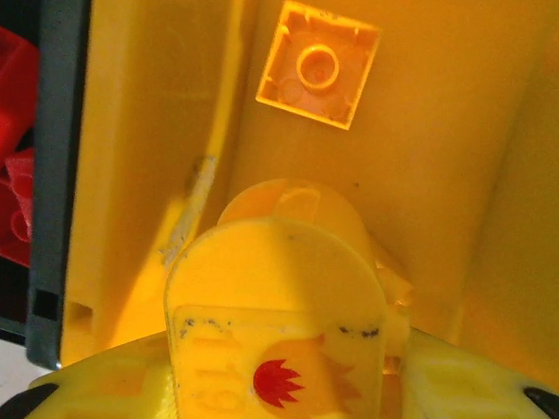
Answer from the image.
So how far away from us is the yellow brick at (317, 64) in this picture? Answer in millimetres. about 119 millimetres
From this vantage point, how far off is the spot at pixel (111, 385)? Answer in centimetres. about 6.4 centimetres
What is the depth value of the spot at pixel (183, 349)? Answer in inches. about 2.7 inches
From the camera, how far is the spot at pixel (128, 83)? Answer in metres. about 0.072 metres
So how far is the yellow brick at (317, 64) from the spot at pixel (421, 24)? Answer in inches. about 1.7 inches
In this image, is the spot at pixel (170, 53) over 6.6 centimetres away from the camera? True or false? true
